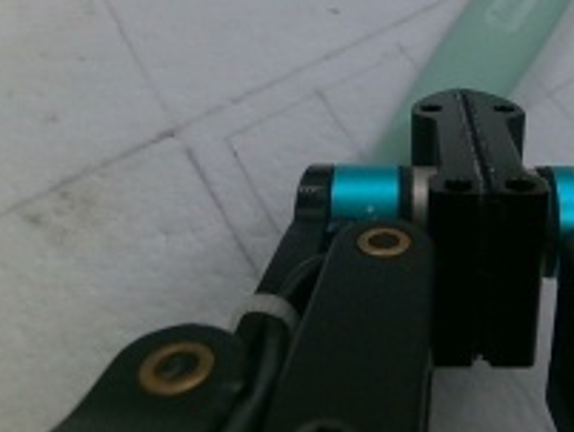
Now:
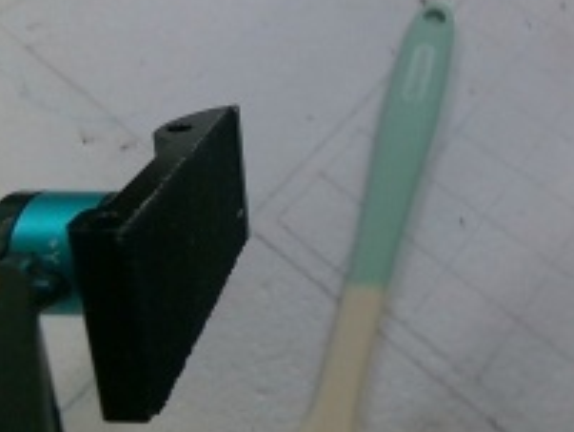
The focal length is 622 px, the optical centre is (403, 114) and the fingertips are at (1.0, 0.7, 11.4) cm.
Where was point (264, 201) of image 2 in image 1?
[220, 106]
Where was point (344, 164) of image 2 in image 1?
[358, 90]
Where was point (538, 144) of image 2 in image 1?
out of view
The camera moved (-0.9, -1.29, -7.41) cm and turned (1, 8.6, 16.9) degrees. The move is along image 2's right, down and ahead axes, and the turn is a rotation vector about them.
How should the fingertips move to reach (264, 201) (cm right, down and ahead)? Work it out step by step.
In image 1: (220, 106)
Lens distortion: small
Without the rotation = (220, 106) rotated by (-1, -8.6, -16.9) degrees = (122, 187)
Shift in x = 122 - 264 = -142 px
Pixels from centre = 122 - 403 = -281 px
Depth = (focal length * move right - pixels from centre * move ahead) / shift = (622 * (-0.9) - (-281) * (-7.41)) / (-142) = (-559.8 - 2082.21) / (-142) = -2642.01 / (-142) = 18.6 cm
Right of the camera = (x - centre x) * depth / focal length = (264 - 403) * 18.6 / 622 = -4.2 cm
Down from the camera = (y - centre y) * depth / focal length = (201 - 114) * 18.6 / 622 = 2.6 cm
From the fingertips = (right, down, depth) - fingertips = (-4.2, 2.6, 18.6) - (1.0, 0.7, 11.4) = (-5.2, 1.9, 7.2) cm
If I closed now, would that point be between the fingertips? no
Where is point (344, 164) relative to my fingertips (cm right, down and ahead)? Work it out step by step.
In image 1: (358, 90)
Lens distortion: small
Without the rotation = (358, 90) rotated by (-1, -8.6, -16.9) degrees = (260, 129)
Shift in x = 260 - 344 = -84 px
Pixels from centre = 260 - 403 = -143 px
Depth = (focal length * move right - pixels from centre * move ahead) / shift = (622 * (-0.9) - (-143) * (-7.41)) / (-84) = (-559.8 - 1059.63) / (-84) = -1619.43 / (-84) = 19.3 cm
Right of the camera = (x - centre x) * depth / focal length = (344 - 403) * 19.3 / 622 = -1.8 cm
Down from the camera = (y - centre y) * depth / focal length = (164 - 114) * 19.3 / 622 = 1.6 cm
From the fingertips = (right, down, depth) - fingertips = (-1.8, 1.6, 19.3) - (1.0, 0.7, 11.4) = (-2.8, 0.9, 7.9) cm
If I closed now, would that point be between the fingertips? no
